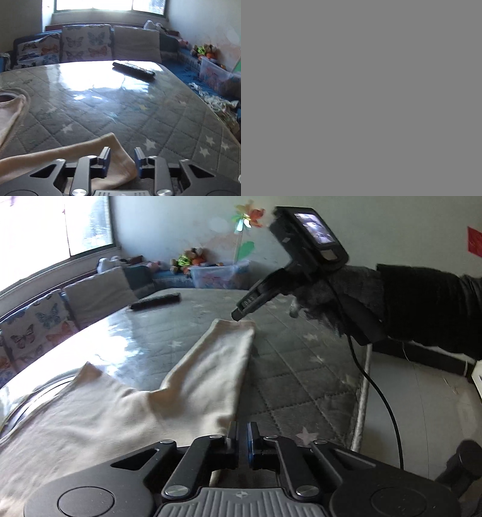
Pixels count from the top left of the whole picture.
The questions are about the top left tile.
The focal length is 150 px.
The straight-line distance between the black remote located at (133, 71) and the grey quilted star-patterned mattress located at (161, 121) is 0.8 ft.
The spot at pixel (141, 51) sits 5.8 ft from the camera.
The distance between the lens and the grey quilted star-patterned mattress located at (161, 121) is 0.9 ft.
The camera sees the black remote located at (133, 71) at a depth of 1.6 ft.
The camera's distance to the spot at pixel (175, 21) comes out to 7.3 ft.
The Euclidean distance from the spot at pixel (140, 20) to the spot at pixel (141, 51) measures 3.6 ft.
